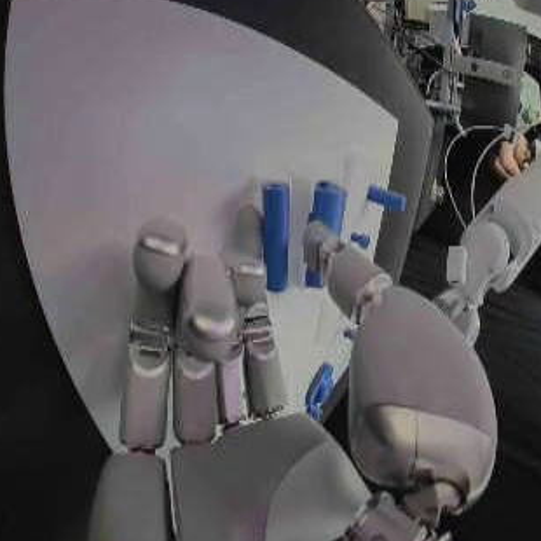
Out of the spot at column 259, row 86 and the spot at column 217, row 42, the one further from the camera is the spot at column 259, row 86.
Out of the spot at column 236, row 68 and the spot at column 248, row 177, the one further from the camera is the spot at column 248, row 177.
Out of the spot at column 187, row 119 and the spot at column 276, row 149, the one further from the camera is the spot at column 276, row 149.
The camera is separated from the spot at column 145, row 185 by 4 in.
